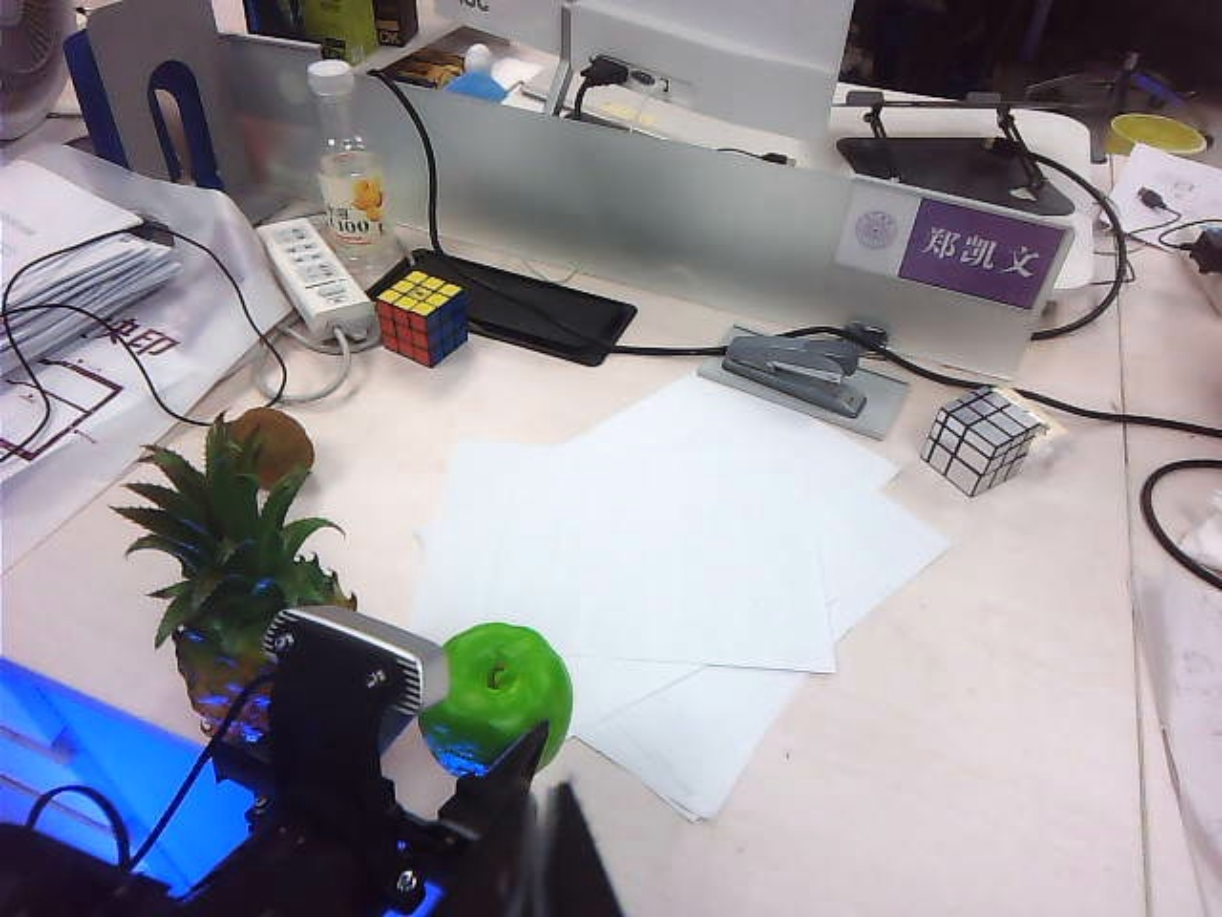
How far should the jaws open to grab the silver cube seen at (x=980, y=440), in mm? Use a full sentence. The silver cube seen at (x=980, y=440) has a width of 87 millimeters.
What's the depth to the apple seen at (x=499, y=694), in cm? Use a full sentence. Relative to the camera, the apple seen at (x=499, y=694) sits at a depth of 43.2 centimeters.
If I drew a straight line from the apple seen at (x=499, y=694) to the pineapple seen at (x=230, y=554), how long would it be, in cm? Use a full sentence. A string stretched from the apple seen at (x=499, y=694) to the pineapple seen at (x=230, y=554) would measure 14.5 centimeters.
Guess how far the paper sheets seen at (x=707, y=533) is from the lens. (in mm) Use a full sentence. The paper sheets seen at (x=707, y=533) lies at roughly 682 millimeters from the camera.
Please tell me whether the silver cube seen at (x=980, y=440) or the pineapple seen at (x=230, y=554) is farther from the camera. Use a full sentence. In this photo, of the silver cube seen at (x=980, y=440) and the pineapple seen at (x=230, y=554), the more distant one is the silver cube.
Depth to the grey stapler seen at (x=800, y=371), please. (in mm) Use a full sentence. In camera coordinates, the grey stapler seen at (x=800, y=371) has a depth of 796 millimeters.
